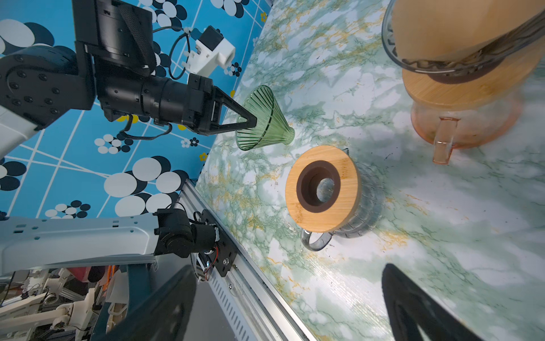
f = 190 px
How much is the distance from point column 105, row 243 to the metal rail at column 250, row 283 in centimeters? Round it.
27 cm
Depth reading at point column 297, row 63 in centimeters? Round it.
49 cm
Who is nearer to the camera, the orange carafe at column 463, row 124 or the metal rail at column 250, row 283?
the orange carafe
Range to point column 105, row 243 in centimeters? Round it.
34 cm
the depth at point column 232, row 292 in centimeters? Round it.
42 cm
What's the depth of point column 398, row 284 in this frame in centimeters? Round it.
8 cm
